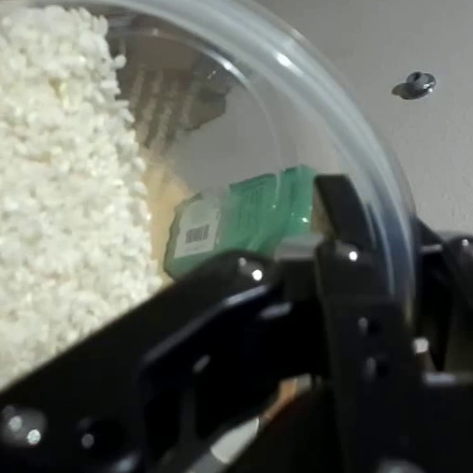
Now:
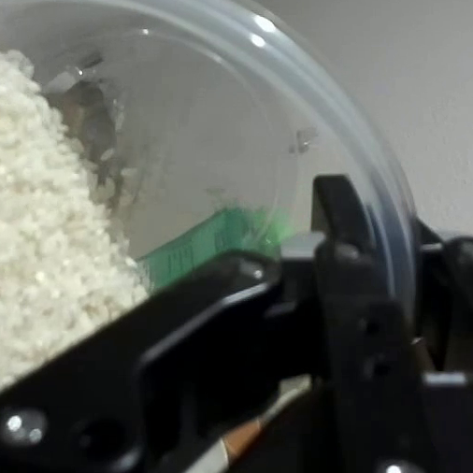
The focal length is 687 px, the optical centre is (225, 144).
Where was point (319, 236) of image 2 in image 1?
on the gripper
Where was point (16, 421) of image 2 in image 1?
on the gripper
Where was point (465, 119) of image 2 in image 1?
out of view
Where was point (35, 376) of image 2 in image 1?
on the gripper
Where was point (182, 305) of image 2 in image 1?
on the gripper
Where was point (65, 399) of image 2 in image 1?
on the gripper
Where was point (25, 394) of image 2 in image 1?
on the gripper
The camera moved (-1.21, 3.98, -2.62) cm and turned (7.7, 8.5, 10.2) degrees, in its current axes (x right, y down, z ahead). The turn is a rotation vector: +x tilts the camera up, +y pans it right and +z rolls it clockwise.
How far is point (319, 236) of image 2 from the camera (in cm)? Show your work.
Same point in image 1: it moves with the camera, so can't triangulate
Depth by eye ≈ 14.4 cm
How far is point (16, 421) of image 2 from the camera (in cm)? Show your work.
Same point in image 1: it moves with the camera, so can't triangulate
Depth by eye ≈ 9.1 cm
